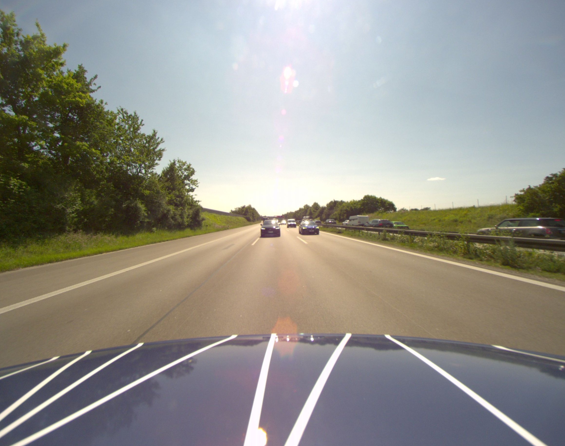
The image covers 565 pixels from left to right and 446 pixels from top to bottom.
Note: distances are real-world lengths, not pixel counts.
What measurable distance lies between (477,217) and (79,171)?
50.7m

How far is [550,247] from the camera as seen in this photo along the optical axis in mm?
6523

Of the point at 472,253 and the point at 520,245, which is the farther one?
the point at 472,253

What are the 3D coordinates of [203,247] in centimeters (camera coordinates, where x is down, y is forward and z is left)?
(166, 1470, 539)

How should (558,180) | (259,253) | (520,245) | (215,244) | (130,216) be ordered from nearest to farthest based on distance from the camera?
(520,245), (259,253), (215,244), (130,216), (558,180)

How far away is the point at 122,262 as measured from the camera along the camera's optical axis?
31.5 ft

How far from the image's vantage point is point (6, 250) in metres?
10.6

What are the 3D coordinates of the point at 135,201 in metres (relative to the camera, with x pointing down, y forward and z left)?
(-2.08, 21.24, 14.56)

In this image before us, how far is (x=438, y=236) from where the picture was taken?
10687mm

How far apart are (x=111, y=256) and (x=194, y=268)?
6994 millimetres

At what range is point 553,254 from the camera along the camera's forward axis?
256 inches

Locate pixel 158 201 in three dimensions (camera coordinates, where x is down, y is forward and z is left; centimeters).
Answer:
(-257, 2590, 1494)

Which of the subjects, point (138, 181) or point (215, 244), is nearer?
point (215, 244)

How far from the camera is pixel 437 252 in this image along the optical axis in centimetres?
992

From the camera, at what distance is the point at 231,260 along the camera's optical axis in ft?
31.3

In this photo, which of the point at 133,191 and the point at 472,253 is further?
the point at 133,191

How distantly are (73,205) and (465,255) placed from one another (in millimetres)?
22784

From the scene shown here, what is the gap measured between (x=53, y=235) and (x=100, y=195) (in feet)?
19.2

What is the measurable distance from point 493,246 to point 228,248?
12.3 metres

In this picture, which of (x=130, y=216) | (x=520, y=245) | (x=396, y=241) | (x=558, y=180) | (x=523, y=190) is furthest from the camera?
(x=523, y=190)

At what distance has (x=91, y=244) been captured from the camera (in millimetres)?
15002

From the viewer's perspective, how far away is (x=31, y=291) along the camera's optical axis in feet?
18.3

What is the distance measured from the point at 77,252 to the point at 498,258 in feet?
65.4
